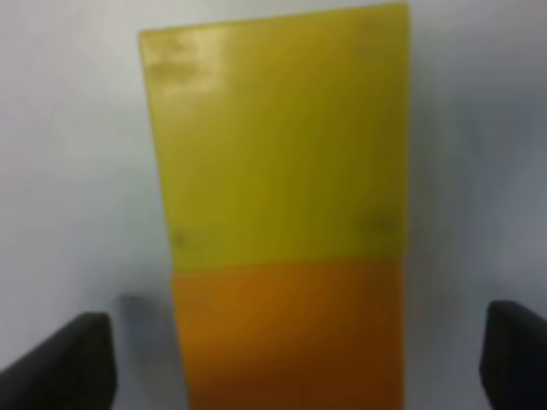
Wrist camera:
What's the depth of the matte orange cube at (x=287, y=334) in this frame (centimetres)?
10.4
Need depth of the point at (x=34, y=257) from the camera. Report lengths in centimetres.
13.0
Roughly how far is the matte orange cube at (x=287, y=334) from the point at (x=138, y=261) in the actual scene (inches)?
1.9
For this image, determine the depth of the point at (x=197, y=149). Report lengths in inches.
3.7
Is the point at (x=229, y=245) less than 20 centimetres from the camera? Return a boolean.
True
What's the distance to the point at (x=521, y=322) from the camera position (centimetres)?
10.3
